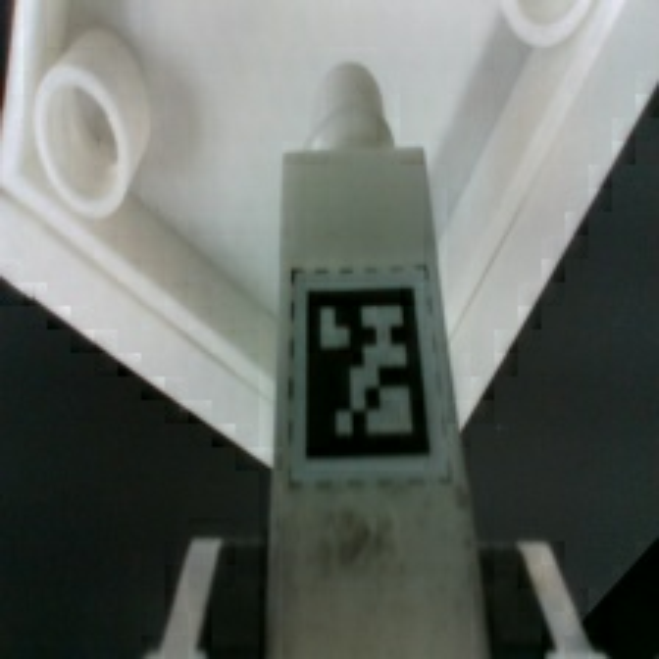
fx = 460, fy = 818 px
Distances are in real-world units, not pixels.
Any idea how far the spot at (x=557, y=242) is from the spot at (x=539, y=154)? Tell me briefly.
About 0.021 meters apart.
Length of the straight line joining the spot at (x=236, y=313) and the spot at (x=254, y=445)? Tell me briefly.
Best guess: 0.035 meters.
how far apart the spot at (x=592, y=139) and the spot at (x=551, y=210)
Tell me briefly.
Around 0.018 meters, point to point.
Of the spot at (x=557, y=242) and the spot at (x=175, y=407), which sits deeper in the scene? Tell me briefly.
The spot at (x=175, y=407).
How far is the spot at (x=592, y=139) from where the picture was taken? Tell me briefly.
The depth is 0.160 meters.
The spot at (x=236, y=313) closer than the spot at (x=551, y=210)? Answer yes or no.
no
